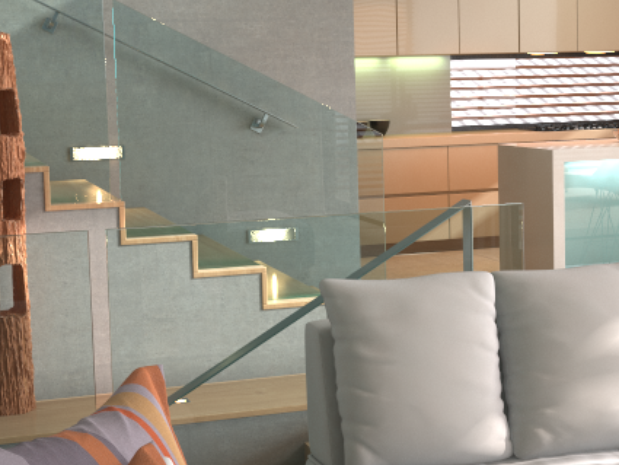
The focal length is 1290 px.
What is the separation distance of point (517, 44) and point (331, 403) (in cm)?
734

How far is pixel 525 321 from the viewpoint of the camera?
11.2 ft

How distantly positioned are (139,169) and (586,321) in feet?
9.59

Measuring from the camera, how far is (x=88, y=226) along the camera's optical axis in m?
5.75

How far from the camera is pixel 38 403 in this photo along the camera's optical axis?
3729mm

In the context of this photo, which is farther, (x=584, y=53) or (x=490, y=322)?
(x=584, y=53)

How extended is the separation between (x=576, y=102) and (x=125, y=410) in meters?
9.22

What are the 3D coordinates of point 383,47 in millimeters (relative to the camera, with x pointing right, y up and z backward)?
(578, 1436, -9935)

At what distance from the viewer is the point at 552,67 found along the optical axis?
11.0 meters

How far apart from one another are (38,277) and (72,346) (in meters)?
0.22

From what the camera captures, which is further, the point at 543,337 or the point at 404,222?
the point at 404,222

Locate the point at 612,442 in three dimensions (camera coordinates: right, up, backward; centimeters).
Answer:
(81, -56, -342)

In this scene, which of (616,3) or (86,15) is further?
(616,3)

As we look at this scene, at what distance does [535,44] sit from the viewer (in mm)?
10308

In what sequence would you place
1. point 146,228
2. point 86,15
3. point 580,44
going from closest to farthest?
point 146,228 → point 86,15 → point 580,44

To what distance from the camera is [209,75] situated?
19.4 ft

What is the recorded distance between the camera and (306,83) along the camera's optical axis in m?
7.43

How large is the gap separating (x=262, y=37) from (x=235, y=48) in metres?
0.18

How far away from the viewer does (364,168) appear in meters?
6.19

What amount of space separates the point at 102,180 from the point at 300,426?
87.9 inches

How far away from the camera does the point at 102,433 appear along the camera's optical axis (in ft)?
7.36

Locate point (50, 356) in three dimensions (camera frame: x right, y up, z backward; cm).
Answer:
(-74, -35, -372)

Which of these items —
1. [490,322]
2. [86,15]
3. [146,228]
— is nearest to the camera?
[490,322]
